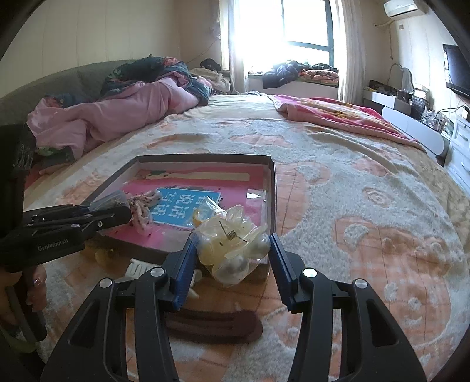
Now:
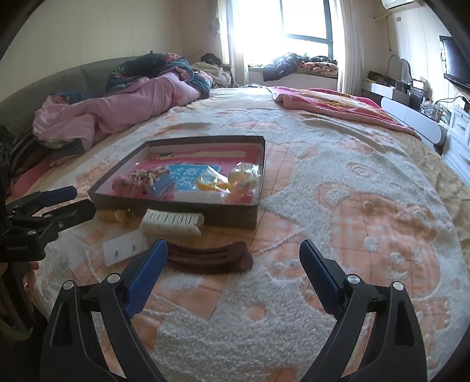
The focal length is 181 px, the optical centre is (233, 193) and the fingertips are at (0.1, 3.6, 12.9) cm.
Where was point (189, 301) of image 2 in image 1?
[189, 375]
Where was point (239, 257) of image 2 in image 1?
[247, 333]
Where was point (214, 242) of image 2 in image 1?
[215, 302]
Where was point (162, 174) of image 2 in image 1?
[151, 202]
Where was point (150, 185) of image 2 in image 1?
[138, 216]
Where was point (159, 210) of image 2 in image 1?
[145, 261]
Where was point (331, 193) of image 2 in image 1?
[349, 230]
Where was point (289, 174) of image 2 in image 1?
[301, 204]
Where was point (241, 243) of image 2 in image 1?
[249, 313]
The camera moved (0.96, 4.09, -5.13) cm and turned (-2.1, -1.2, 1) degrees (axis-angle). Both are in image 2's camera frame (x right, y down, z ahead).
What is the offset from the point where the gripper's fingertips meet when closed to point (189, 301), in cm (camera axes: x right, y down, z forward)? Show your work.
In image 1: (189, 375)
Lens distortion: too large to triangulate
Estimated depth ≈ 14.1 cm
Right of the camera ≈ -4.0 cm
Down from the camera ≈ 10.0 cm
Offset = (right, down, depth) - fingertips = (-4.0, 10.0, 14.1) - (0.1, 3.6, 12.9) = (-4.1, 6.4, 1.2) cm
Between the fingers? no
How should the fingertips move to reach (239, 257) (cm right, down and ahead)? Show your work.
In image 1: (247, 333)
Lens distortion: too large to triangulate
Estimated depth ≈ 16.1 cm
Right of the camera ≈ 0.6 cm
Down from the camera ≈ 6.0 cm
Offset = (right, down, depth) - fingertips = (0.6, 6.0, 16.1) - (0.1, 3.6, 12.9) = (0.5, 2.4, 3.2) cm
Between the fingers? no
